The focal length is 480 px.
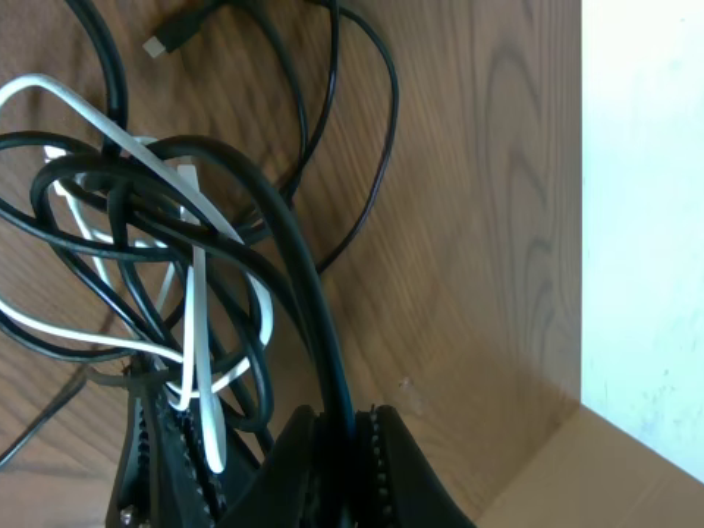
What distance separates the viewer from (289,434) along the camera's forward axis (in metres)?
0.078

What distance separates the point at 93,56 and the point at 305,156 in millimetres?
130

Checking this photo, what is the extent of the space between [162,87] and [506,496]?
0.921 meters

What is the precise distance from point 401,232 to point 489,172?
108mm

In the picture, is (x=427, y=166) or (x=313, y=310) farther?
(x=427, y=166)

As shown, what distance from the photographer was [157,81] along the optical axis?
238 millimetres

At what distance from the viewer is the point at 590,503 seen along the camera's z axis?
83.6 centimetres

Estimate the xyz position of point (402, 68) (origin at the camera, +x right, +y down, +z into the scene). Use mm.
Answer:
(35, -134, 326)

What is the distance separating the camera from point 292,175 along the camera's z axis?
1.014 feet

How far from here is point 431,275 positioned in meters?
0.453

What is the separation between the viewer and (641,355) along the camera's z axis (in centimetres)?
69.6

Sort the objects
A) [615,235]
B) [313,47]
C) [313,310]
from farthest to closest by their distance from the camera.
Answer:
[615,235]
[313,47]
[313,310]

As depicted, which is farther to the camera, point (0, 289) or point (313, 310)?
point (0, 289)

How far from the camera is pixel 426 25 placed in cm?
32.2

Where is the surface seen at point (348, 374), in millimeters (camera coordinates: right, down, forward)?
(-4, 102, 440)

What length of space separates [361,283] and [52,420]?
0.766 feet

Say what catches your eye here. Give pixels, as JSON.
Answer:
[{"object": "black cable", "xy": [294, 250]}, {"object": "white cable", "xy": [189, 317]}]

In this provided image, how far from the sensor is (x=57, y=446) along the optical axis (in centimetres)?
29.2
